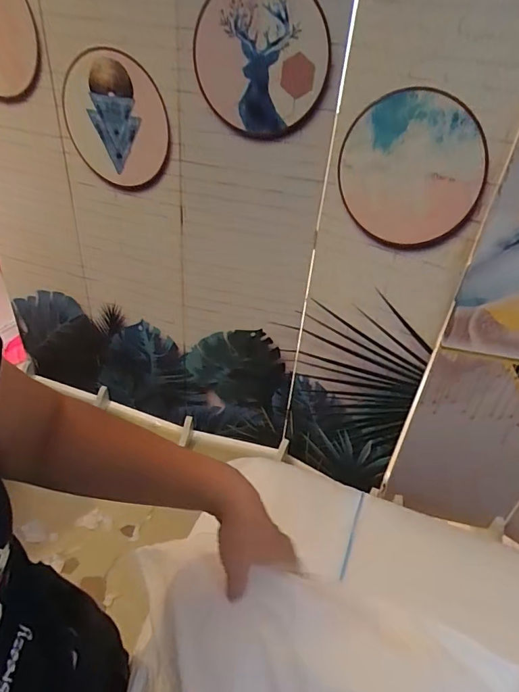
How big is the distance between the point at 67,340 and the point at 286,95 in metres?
1.08

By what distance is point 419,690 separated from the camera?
43.4cm

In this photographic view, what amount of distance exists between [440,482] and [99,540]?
1.08 m

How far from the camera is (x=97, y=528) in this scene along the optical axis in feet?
4.48

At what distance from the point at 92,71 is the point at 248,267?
1.968ft

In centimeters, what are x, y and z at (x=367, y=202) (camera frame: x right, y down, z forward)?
(27.1, -35.9, 111.1)

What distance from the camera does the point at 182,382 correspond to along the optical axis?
1565 mm

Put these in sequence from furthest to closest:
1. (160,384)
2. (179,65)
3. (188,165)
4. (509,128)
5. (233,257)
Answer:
(160,384)
(233,257)
(188,165)
(179,65)
(509,128)

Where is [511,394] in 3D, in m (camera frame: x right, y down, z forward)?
(0.633, 0.123, 1.116)

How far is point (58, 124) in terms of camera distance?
1128 millimetres

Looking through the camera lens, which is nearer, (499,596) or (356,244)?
(499,596)

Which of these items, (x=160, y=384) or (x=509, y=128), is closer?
(x=509, y=128)

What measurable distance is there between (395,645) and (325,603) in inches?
3.11

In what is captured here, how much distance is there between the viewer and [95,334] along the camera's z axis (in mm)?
1546

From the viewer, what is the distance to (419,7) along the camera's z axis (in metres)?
0.85

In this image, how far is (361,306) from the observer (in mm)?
1228

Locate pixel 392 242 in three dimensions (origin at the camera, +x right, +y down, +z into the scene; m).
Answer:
(0.334, -0.259, 1.111)

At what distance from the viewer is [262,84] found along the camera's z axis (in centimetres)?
102.9

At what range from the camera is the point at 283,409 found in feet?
5.10

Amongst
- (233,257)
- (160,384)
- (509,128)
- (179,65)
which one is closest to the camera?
(509,128)

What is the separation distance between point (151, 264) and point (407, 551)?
3.329 feet

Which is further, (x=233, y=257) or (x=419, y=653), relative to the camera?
(x=233, y=257)

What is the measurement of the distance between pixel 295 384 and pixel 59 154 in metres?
0.96
